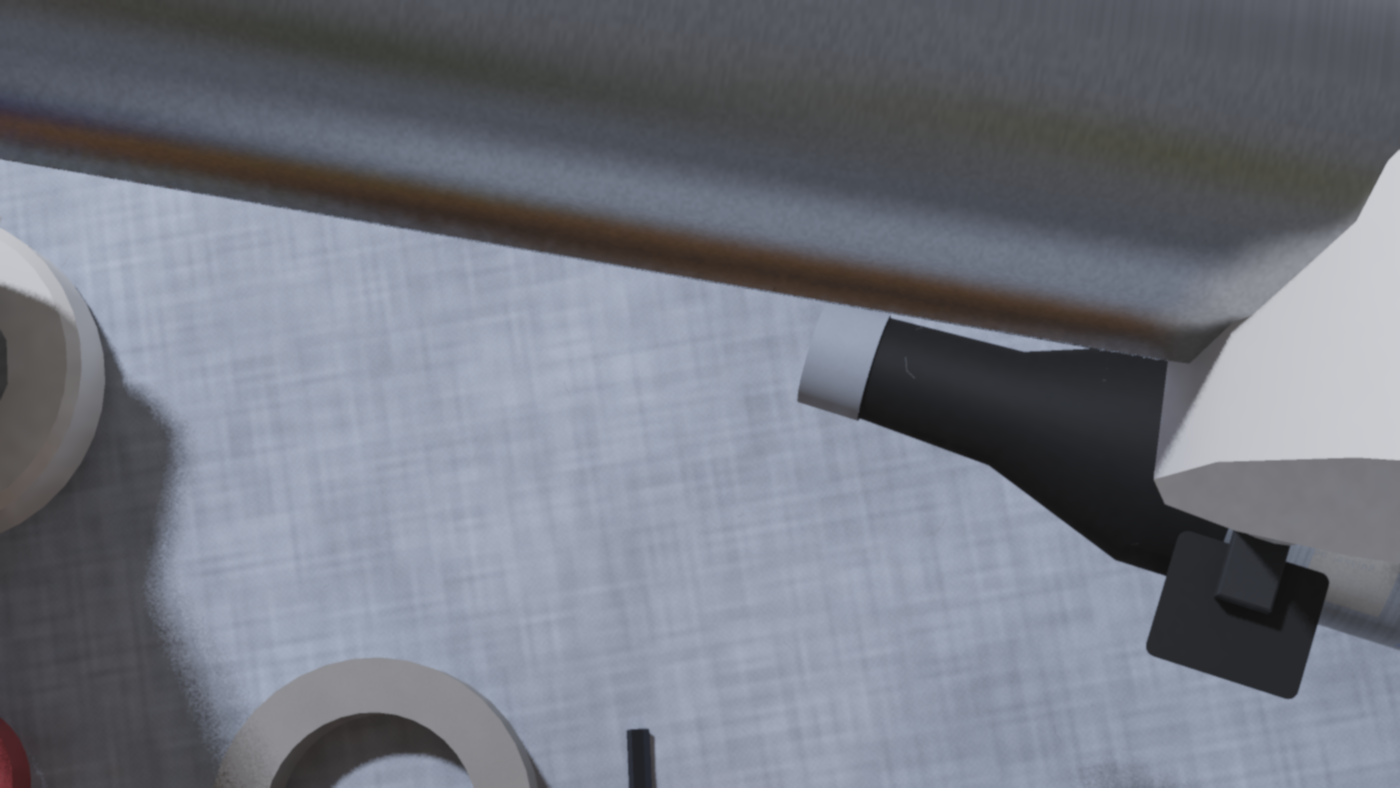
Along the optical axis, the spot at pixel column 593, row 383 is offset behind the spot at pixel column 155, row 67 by 0.560m.
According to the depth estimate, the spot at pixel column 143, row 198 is 0.830m from the camera.
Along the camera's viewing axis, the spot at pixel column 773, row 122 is 0.250m out.
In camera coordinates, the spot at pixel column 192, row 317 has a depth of 0.821m.
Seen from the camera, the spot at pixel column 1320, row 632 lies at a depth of 0.782m.
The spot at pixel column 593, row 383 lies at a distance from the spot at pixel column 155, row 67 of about 0.561m.
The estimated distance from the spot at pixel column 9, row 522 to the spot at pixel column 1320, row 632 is 0.478m.
